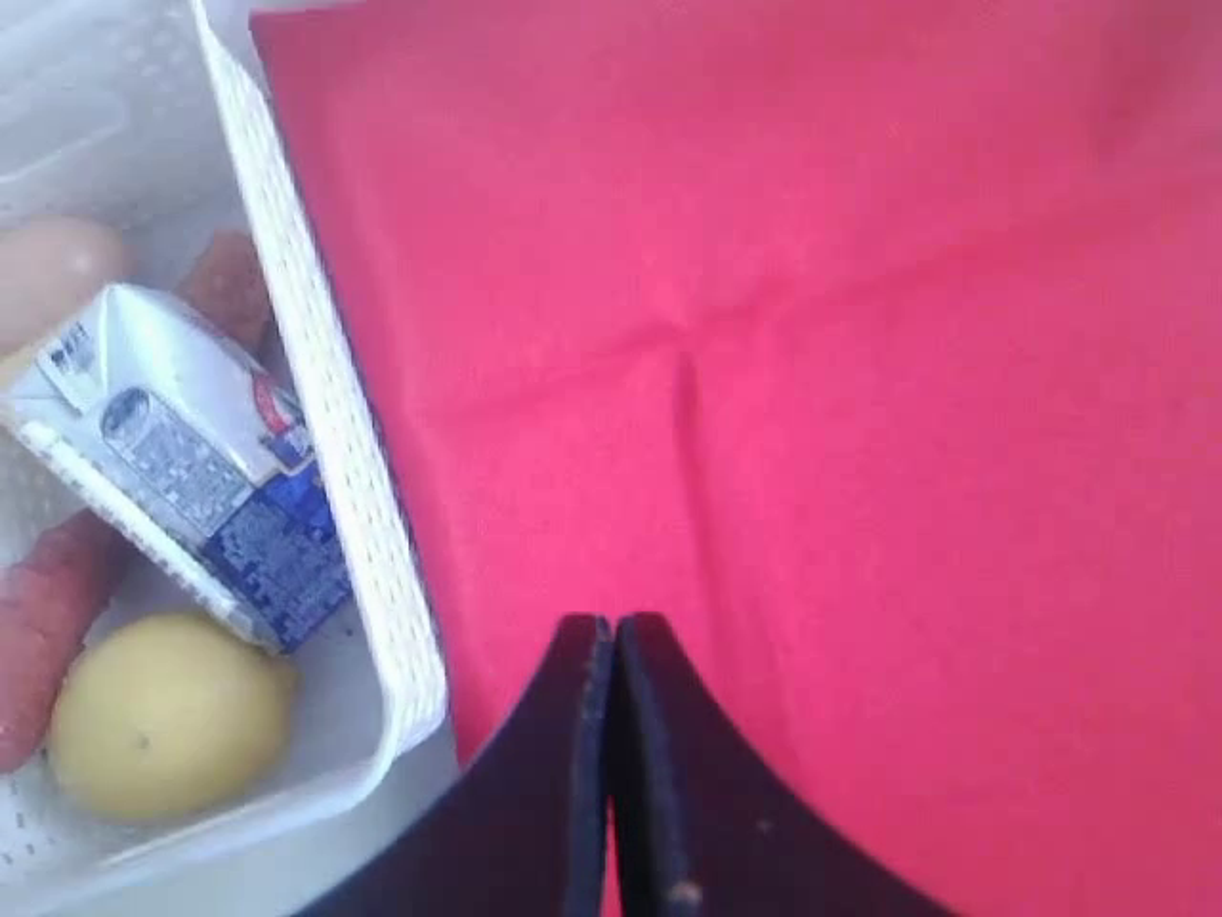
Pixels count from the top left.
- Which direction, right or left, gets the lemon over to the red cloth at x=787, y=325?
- Right
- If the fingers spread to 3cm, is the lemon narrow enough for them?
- Nope
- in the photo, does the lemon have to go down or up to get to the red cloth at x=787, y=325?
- Up
